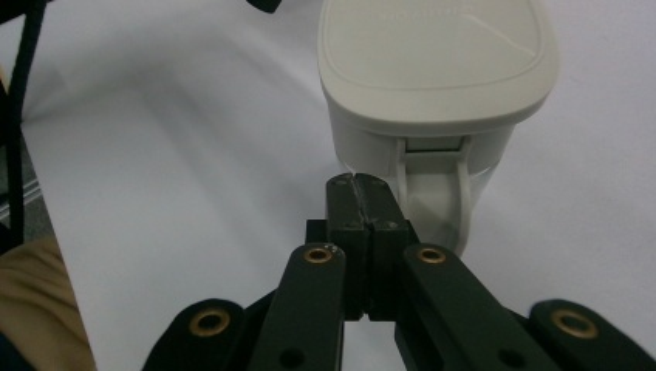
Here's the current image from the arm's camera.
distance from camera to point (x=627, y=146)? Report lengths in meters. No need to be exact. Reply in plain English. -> From where the picture was taken, point (x=627, y=146) is about 0.20 m away.
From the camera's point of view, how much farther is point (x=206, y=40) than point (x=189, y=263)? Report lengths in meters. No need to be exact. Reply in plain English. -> Relative to point (x=189, y=263), point (x=206, y=40) is further back by 0.12 m.
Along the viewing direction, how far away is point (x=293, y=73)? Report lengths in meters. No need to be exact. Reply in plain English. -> Point (x=293, y=73) sits 0.28 m from the camera.
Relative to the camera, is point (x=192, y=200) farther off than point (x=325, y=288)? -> Yes
